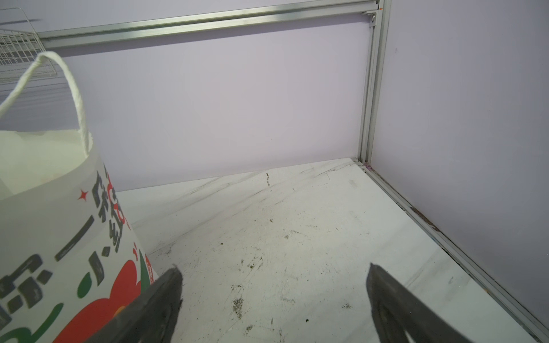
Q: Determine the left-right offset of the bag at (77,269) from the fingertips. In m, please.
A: Left: 0.125 m.
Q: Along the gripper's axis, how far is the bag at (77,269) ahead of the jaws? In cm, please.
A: Roughly 2.3 cm.
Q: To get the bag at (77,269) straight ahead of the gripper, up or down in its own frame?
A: Down.
